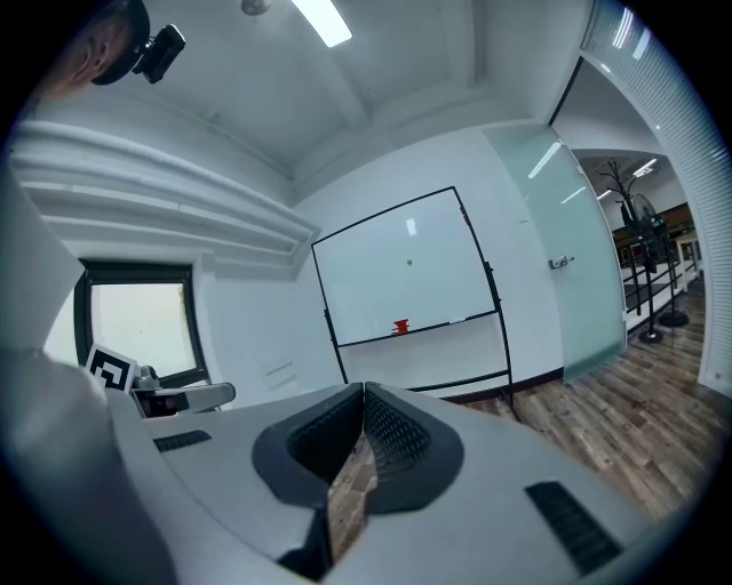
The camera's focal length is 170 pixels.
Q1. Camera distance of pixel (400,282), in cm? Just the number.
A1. 118.6

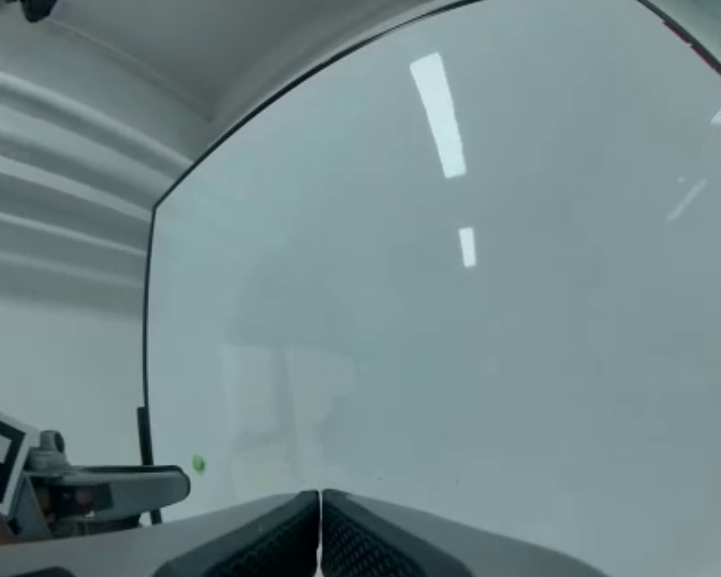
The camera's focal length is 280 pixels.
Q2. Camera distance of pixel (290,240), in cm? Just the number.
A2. 39.7

